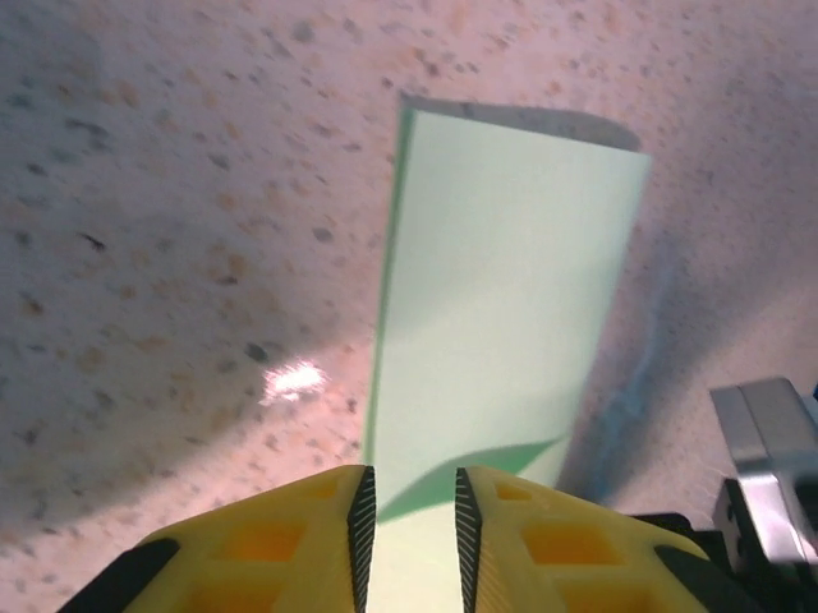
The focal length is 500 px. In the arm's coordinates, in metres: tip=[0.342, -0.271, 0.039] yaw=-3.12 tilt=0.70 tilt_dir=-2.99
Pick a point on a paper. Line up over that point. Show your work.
Paper: pixel (513, 220)
Going straight down, the gripper lands at: (332, 416)
Error right in the picture ≈ 0.057 m
Error up in the picture ≈ 0.038 m
Picture right, in the arm's axes = (cos(yaw), sin(yaw)) = (cos(-3.12), sin(-3.12)) = (-1.000, -0.022)
Picture up, in the arm's axes = (-sin(yaw), cos(yaw)) = (0.022, -1.000)
Move = error right * picture right + error up * picture up = 0.057 * (-1.000, -0.022) + 0.038 * (0.022, -1.000) = (-0.056, -0.039) m
Goal = tip + move = (0.342, -0.271) + (-0.056, -0.039) = (0.286, -0.310) m
Distance to move = sqrt((-0.056)^2 + (-0.039)^2) = 0.068 m
Lined up before the move (within 0.02 m)? 0.068 >= 0.02, so no
